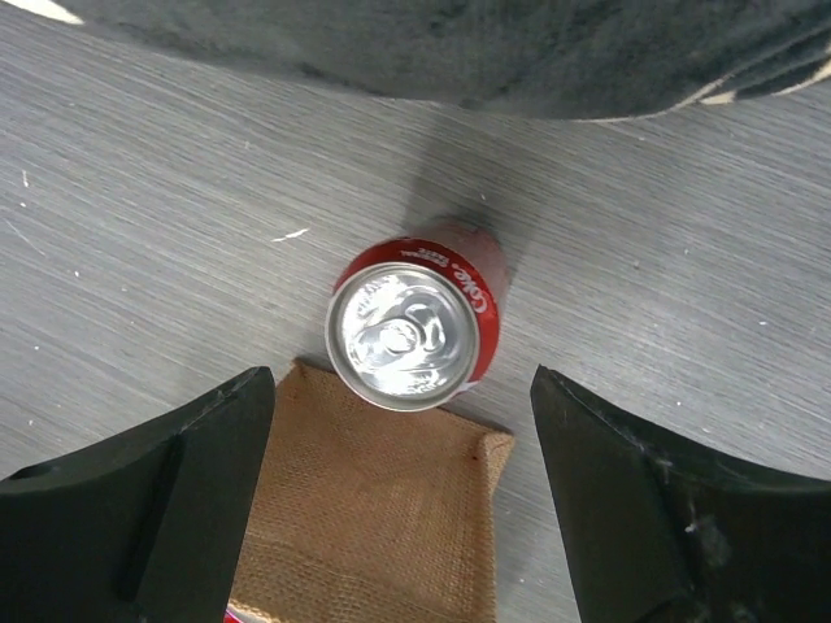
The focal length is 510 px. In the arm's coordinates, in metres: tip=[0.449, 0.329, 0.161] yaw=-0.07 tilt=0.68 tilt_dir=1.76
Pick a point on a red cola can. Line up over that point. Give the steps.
Red cola can: at (413, 318)
Where the gripper would land: (418, 352)
Gap right in the image ≈ -0.002 m
Gap up in the image ≈ 0.012 m
Image right, in the arm's axes = (cos(yaw), sin(yaw)) = (cos(-0.07), sin(-0.07)) = (0.998, -0.070)
Image up, in the arm's axes = (-sin(yaw), cos(yaw)) = (0.070, 0.998)
Move = gap right × image right + gap up × image up = -0.002 × (0.998, -0.070) + 0.012 × (0.070, 0.998) = (-0.001, 0.012) m
New position = tip + move = (0.449, 0.329) + (-0.001, 0.012) = (0.448, 0.341) m
Length of the move = √((-0.001)² + 0.012²) = 0.012 m
Lined up before moving (within 0.02 m)? 0.012 < 0.02, so yes
